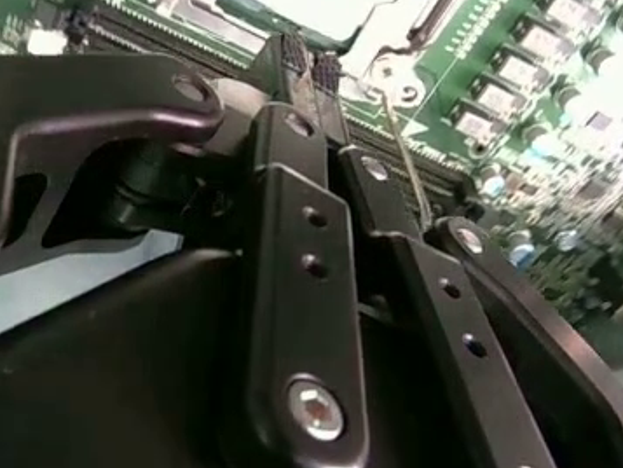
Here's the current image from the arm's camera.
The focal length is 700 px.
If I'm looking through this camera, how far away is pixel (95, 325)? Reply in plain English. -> The camera depth at pixel (95, 325) is 74 mm.
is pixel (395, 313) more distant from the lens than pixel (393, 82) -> no
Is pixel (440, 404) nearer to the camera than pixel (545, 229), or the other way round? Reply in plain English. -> When pixel (545, 229) and pixel (440, 404) are compared by distance to the camera, the closer is pixel (440, 404).
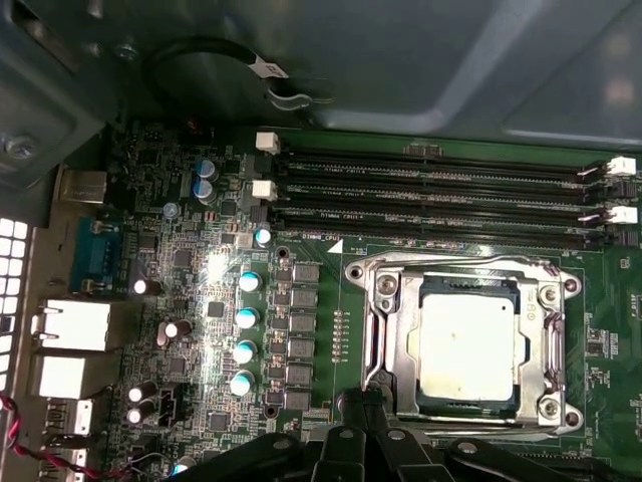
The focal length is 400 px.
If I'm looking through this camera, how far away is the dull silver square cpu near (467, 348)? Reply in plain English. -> The camera depth at the dull silver square cpu near (467, 348) is 161 mm.
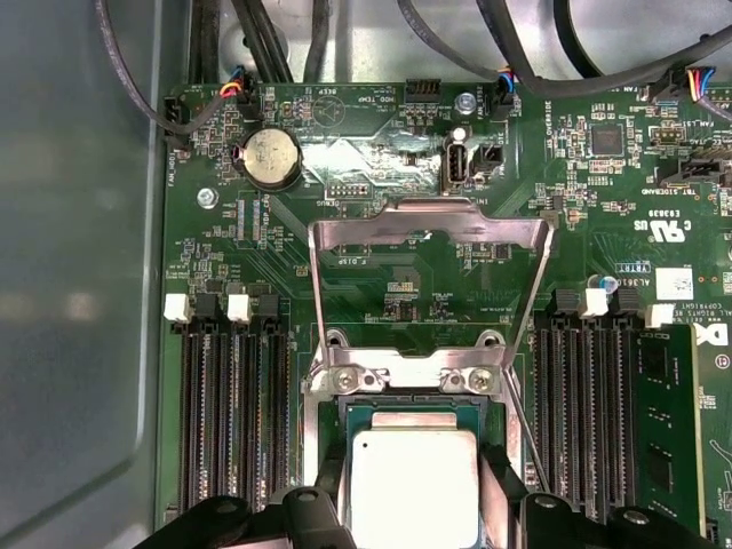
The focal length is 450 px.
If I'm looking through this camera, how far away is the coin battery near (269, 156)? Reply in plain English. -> The camera depth at the coin battery near (269, 156) is 161 mm.
